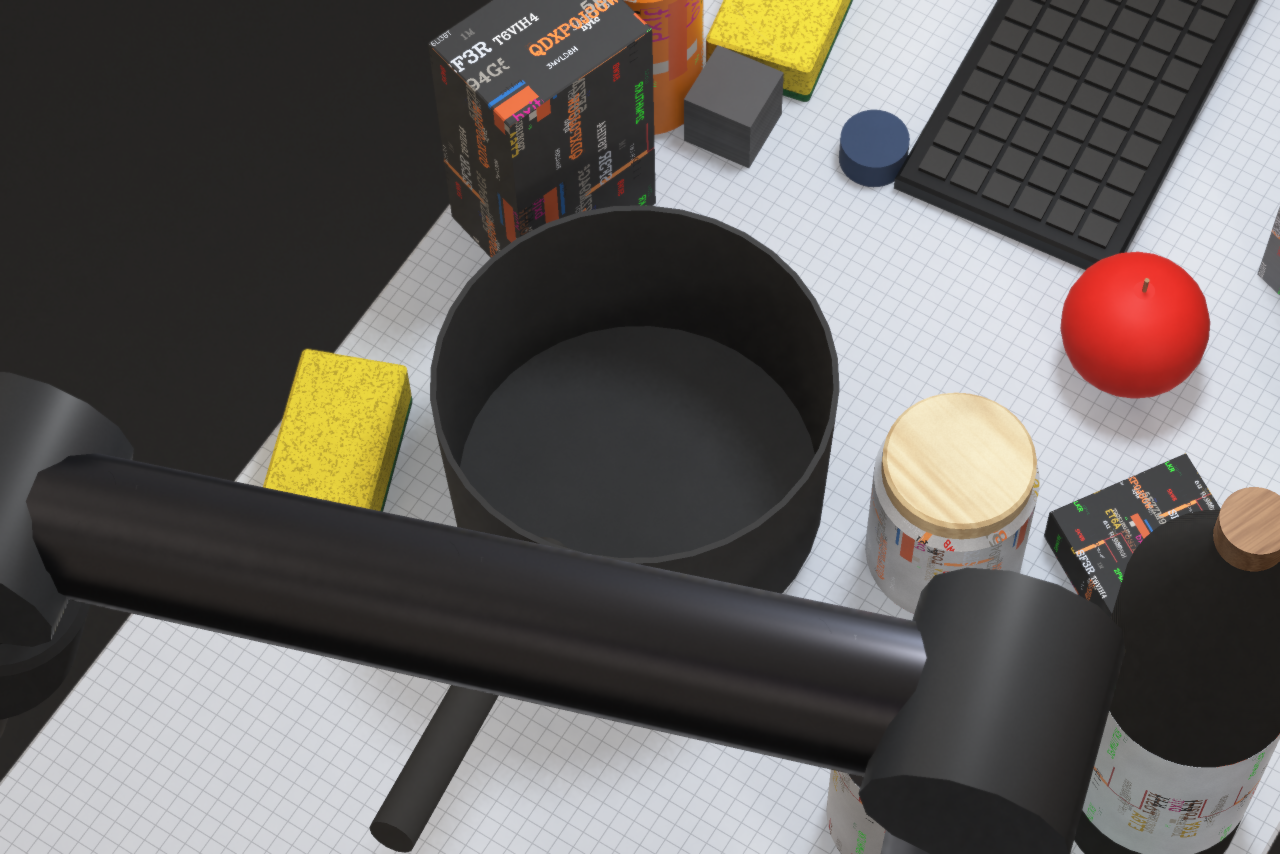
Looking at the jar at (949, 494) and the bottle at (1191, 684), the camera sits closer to the bottle.
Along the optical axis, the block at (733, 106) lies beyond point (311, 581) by 71 cm.
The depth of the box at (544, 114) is 145 cm.
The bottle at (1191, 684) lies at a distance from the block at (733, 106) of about 50 cm.
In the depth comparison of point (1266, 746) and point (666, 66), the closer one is point (1266, 746).
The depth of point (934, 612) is 83 cm.
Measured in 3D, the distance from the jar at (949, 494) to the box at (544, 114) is 28 cm.
